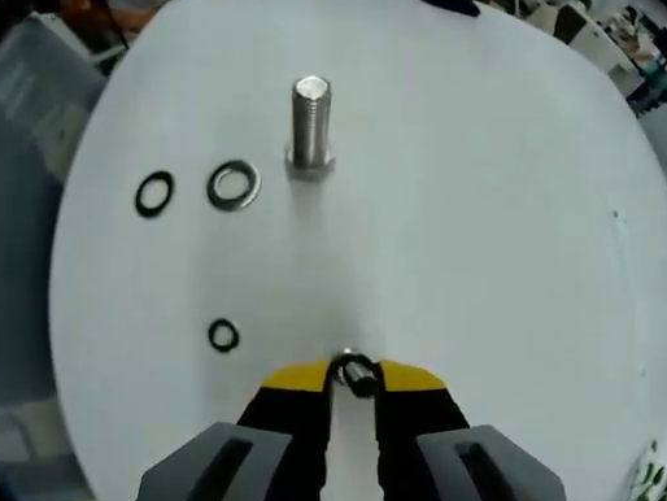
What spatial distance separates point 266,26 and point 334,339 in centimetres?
30.7

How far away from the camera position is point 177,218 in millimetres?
155

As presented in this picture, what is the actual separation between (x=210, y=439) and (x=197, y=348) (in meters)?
0.093

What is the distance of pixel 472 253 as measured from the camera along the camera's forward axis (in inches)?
6.48

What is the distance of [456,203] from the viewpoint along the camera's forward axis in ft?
0.570

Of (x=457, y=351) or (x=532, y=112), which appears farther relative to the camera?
(x=532, y=112)

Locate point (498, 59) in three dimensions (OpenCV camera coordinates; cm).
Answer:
(21.1, -24.7, 24.3)

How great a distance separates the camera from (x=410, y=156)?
0.181 m

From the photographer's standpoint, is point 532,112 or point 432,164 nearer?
point 432,164

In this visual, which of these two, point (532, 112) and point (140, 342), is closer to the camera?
point (140, 342)

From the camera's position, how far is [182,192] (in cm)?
16.0

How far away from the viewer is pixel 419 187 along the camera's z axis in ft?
0.572

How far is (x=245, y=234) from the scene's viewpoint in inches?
6.15

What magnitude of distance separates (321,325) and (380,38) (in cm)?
28.0

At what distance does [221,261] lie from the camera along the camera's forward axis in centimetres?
15.1

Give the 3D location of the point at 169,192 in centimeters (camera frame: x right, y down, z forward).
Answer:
(-11.1, -3.8, 15.9)

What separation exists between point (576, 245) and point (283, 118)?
273 mm

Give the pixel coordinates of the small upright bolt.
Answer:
(360,375)
